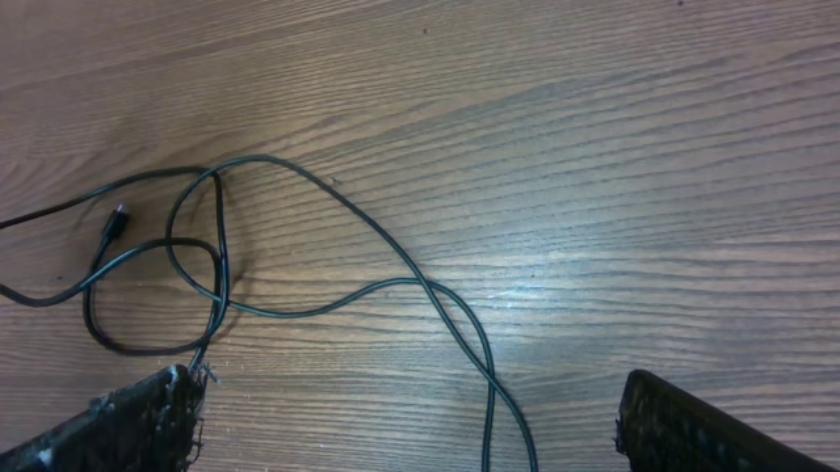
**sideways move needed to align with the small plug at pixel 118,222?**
Left 9.8 in

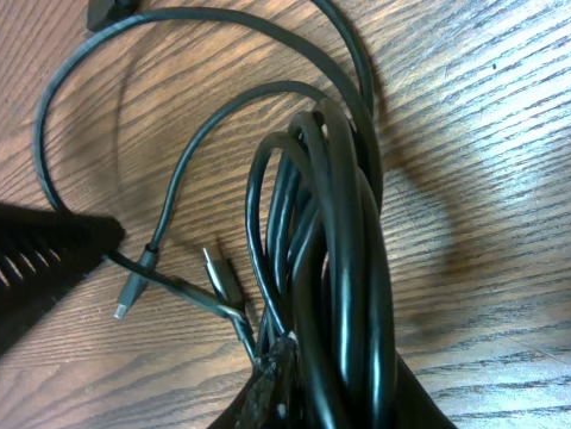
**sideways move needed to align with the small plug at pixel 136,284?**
Left 4.2 in

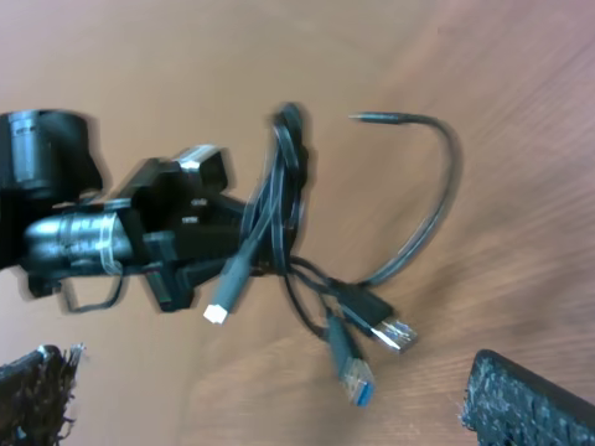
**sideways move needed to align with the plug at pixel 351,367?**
Right 1.1 in

